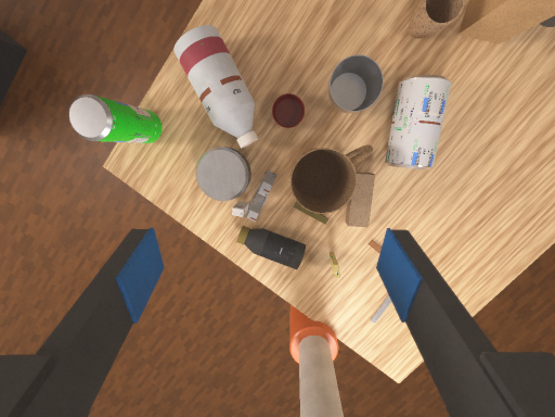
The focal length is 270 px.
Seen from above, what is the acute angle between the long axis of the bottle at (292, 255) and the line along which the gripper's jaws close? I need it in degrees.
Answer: 20 degrees.
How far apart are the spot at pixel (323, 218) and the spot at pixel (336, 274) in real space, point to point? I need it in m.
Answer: 0.093 meters.
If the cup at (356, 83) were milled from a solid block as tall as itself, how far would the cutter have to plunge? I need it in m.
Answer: 0.055 meters.
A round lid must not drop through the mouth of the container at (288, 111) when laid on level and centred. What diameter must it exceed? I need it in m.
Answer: 0.047 meters.
